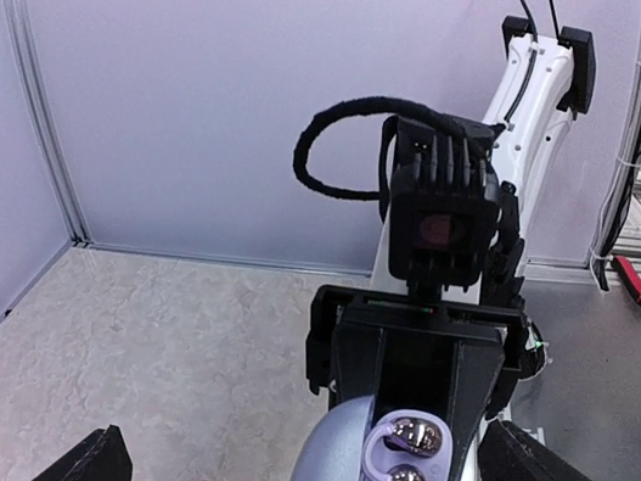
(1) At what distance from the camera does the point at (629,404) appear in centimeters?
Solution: 43.1 cm
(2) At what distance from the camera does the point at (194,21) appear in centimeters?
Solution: 56.4 cm
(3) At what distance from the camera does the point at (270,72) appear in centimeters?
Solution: 59.5 cm
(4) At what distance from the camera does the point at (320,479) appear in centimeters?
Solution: 9.9 cm
